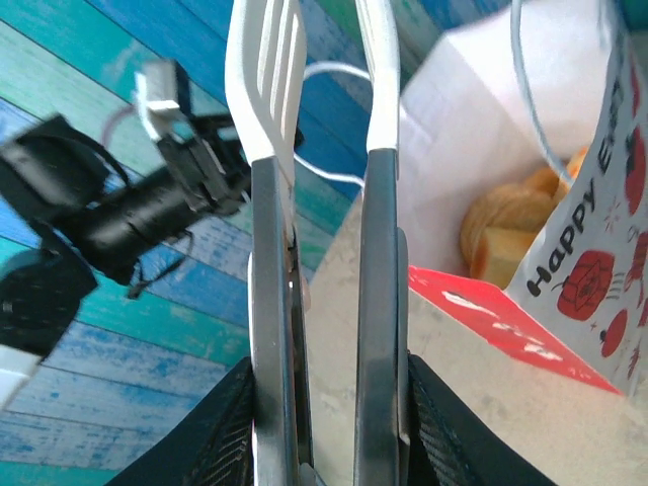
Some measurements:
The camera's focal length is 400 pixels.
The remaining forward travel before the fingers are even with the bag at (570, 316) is 12.1 cm.
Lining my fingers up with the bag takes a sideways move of 14.5 cm to the right.
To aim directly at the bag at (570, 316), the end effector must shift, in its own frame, down.
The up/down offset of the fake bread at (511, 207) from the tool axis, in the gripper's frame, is 5.7 cm down.
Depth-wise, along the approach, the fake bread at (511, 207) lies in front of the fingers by 24.4 cm.
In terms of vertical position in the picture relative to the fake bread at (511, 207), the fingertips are further down.
